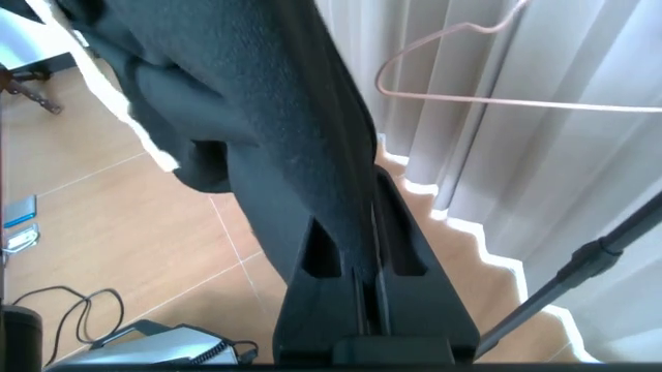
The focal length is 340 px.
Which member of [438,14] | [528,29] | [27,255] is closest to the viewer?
[528,29]

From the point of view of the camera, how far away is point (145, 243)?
55.23 inches

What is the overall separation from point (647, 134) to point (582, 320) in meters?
0.695

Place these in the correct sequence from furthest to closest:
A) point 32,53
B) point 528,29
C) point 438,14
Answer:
point 32,53
point 438,14
point 528,29

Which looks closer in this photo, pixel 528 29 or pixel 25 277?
pixel 528 29

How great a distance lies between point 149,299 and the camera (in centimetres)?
125.2

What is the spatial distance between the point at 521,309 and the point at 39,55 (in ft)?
9.789

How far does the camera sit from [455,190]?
121.8 cm

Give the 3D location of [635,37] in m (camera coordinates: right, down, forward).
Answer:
(0.572, -0.278, 0.597)

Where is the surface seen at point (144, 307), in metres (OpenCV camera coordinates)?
(-0.676, 0.446, 1.234)

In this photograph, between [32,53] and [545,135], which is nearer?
[545,135]

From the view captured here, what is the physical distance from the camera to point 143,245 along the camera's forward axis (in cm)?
139.6

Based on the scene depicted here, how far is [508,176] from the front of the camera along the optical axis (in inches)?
41.52

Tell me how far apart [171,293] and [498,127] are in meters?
1.268

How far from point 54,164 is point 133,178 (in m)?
0.487

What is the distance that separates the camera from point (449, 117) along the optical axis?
1.135 meters

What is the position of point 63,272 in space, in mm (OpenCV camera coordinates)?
(-1069, 344, 1346)

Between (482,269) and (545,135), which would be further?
(482,269)

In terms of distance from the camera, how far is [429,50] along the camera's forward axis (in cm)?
105.8

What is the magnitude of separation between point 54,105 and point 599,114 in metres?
2.609

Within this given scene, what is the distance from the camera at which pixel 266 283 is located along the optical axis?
126.7cm

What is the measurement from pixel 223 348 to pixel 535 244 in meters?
1.021

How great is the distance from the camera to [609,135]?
729mm
